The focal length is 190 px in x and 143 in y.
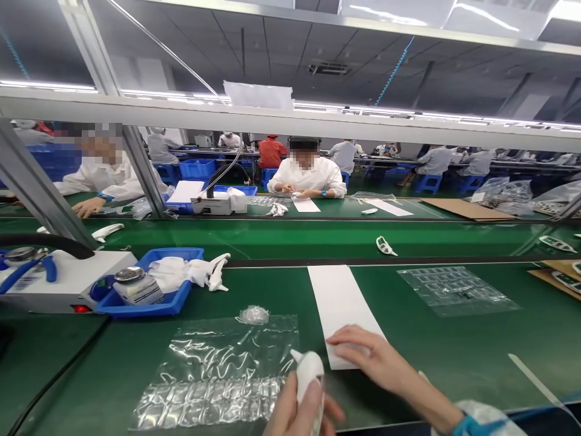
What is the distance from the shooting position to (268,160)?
3.245m

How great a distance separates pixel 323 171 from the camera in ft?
3.776

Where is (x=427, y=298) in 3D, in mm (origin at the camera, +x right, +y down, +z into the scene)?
(346, 270, 471)

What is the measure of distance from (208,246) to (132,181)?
60.8 centimetres

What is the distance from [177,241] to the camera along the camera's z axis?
0.946 meters

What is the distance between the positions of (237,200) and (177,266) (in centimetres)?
44.4

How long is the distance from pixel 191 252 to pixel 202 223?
0.412 meters

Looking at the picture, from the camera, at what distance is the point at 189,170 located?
3.093 metres

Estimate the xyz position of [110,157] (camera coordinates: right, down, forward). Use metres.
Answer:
(-0.929, -0.415, 0.991)

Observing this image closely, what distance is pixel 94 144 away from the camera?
0.974m

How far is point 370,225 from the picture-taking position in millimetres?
1076

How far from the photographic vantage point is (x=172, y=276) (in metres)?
0.475

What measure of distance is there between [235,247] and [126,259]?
0.587 m

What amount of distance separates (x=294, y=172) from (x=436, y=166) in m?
4.021

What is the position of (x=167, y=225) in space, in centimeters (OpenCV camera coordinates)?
(-54.7, 4.1, 85.4)

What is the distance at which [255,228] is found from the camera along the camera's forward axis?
98.0 centimetres

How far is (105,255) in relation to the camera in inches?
17.23
